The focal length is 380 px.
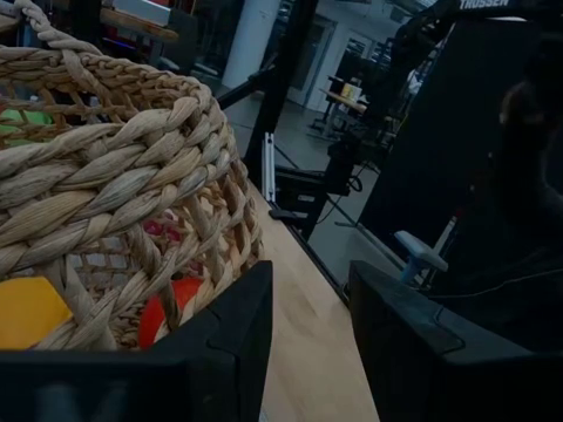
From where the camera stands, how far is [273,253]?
56.2 cm

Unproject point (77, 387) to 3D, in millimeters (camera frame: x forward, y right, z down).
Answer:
(33, -18, 15)

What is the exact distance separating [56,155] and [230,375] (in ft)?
0.261

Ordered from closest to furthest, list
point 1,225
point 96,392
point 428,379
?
point 96,392 < point 428,379 < point 1,225

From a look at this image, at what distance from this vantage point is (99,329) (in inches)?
3.84

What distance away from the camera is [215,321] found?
6.8 cm

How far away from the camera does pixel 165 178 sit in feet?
0.393

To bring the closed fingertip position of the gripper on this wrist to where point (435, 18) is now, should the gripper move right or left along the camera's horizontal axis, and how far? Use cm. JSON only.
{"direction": "right", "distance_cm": 24.2}

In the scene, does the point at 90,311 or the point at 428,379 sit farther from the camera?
the point at 90,311

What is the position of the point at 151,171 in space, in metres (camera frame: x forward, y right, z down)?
(0.116, -0.040, -0.012)

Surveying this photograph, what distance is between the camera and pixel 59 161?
0.101 metres

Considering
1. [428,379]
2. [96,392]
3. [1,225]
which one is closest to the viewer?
[96,392]

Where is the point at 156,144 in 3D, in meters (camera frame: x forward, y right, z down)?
(0.119, -0.039, -0.021)

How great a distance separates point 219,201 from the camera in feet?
0.542

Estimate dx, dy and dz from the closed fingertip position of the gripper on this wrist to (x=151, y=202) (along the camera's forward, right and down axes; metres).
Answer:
(0.004, -0.049, -0.023)

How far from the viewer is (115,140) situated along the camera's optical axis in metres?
0.109

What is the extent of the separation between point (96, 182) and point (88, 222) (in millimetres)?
11

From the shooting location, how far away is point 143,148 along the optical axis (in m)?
0.117

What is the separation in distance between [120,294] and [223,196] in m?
0.068

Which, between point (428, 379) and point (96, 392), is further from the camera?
point (428, 379)

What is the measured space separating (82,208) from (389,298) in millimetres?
81

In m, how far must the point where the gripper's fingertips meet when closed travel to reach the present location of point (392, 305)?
0.035

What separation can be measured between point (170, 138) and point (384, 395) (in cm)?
9.7

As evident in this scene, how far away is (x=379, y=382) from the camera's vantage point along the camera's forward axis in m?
0.083

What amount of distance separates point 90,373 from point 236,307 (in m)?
0.042

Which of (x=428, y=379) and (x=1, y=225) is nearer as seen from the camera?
(x=428, y=379)
